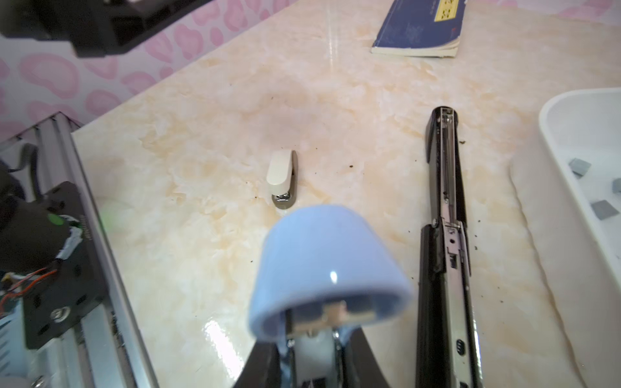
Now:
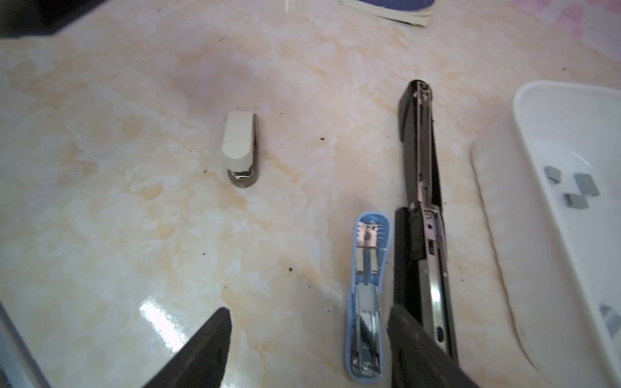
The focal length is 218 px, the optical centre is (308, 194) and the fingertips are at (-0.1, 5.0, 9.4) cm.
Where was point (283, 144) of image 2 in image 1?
[317, 173]
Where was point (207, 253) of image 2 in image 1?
[254, 260]
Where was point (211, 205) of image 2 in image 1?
[259, 223]
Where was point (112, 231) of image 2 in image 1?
[191, 242]
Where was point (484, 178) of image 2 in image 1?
[523, 194]
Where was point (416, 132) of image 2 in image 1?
[439, 153]
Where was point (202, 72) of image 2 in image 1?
[258, 123]
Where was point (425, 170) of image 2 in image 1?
[450, 188]
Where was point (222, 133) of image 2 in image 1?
[267, 167]
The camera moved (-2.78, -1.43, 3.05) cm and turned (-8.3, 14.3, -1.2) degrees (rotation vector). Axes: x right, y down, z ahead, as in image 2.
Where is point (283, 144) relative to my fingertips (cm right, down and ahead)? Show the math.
In image 1: (317, 173)
Lens distortion: small
Corrected for the turn = (317, 173) rotated by (8.3, -14.3, 1.2) degrees = (262, 139)
Disparity in x = 262 - 283 = -21 px
Pixels from centre = 262 - 308 = -46 px
Depth = (focal length × move right - pixels from centre × move ahead) / disparity = (218 × (-2.78) - (-46) × 3.05) / (-21) = (-606.04 - (-140.3)) / (-21) = -465.74 / (-21) = 22.2 cm
Right of the camera ≈ -2.5 cm
Down from the camera ≈ -4.8 cm
Offset = (right, down, depth) - fingertips = (-2.5, -4.8, 22.2) - (-0.1, 5.0, 9.4) = (-2.4, -9.8, 12.8) cm
Is that point where the fingertips would close? no
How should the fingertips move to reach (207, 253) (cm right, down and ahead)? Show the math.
In image 1: (254, 260)
Lens distortion: small, but non-square pixels can throw off triangulation
Depth ≈ 17.8 cm
Right of the camera ≈ -8.3 cm
Down from the camera ≈ 4.5 cm
Offset = (right, down, depth) - fingertips = (-8.3, 4.5, 17.8) - (-0.1, 5.0, 9.4) = (-8.2, -0.5, 8.4) cm
Is that point where the fingertips would close? no
